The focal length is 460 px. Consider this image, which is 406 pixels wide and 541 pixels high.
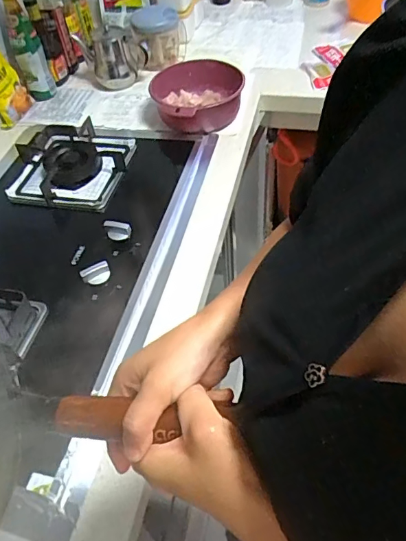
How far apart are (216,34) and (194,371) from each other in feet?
4.120

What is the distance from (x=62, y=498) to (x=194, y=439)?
339mm

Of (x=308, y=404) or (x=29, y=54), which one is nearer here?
(x=308, y=404)

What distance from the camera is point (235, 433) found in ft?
0.982

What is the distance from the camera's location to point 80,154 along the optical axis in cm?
91.2

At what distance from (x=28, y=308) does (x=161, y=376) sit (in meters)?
0.426

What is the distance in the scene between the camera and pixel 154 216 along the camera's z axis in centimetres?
89.8

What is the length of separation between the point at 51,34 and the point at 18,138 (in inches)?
11.47

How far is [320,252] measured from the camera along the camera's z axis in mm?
314

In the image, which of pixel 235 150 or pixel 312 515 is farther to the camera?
pixel 235 150

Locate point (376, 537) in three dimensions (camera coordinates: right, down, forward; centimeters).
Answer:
(10.6, 16.2, 28.9)

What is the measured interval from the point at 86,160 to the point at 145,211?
6.13 inches

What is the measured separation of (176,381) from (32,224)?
0.626m

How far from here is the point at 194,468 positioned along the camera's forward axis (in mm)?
291

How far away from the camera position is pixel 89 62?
1.180 m

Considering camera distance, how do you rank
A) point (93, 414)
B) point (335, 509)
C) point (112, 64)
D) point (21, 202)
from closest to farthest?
1. point (335, 509)
2. point (93, 414)
3. point (21, 202)
4. point (112, 64)

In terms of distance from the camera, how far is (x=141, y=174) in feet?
3.058

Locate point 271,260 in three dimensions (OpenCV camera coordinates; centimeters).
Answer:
(4.8, -0.7, 32.6)

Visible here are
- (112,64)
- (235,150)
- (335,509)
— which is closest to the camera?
(335,509)

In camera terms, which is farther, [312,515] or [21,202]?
[21,202]

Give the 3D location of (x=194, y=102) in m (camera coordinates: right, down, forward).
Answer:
(-0.020, -0.404, 1.086)

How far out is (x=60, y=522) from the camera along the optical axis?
53.3cm

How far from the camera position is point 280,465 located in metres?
0.315
